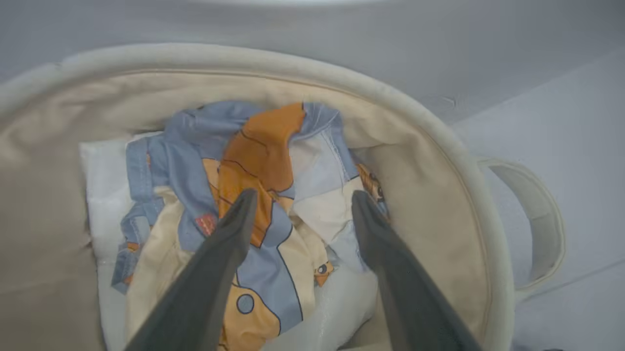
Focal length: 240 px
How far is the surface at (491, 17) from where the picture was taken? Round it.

Roughly 13 centimeters.

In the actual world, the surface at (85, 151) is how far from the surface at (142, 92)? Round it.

They're about 6 centimeters apart.

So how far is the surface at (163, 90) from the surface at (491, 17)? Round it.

About 19 centimeters apart.

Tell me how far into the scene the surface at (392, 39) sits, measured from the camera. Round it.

That's 14 centimeters.

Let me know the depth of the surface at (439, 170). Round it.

Close to 14 centimeters.

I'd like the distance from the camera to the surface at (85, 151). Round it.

Around 14 centimeters.

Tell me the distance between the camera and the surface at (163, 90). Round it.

I'd estimate 13 centimeters.

